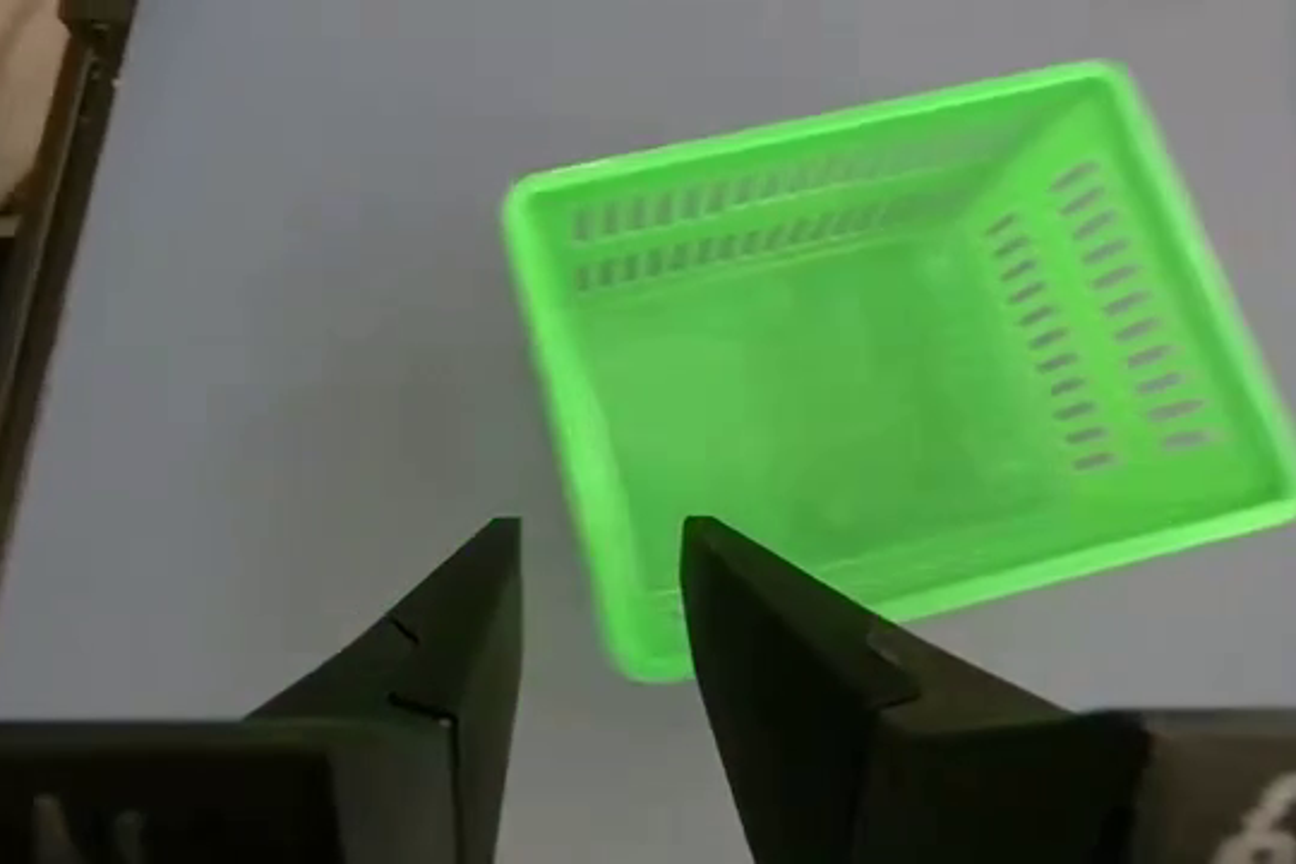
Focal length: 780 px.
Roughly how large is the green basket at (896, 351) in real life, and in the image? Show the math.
True size ≈ 15.2 cm
Edge pixels: (557, 439), (1220, 272)
Size in pixels = √((1220 - 557)² + (439 - 272)²) = 684 px
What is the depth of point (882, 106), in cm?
17.9
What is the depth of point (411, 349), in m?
0.224
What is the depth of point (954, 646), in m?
0.206
